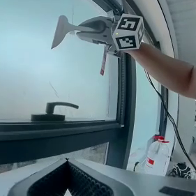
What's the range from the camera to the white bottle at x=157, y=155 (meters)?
about 1.163 meters
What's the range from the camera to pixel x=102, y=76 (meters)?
about 0.587 meters
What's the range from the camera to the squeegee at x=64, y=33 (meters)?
about 0.303 meters
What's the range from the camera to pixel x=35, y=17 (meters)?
about 0.298 meters
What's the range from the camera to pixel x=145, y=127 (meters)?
about 1.283 meters
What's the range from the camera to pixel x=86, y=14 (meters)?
about 0.521 meters
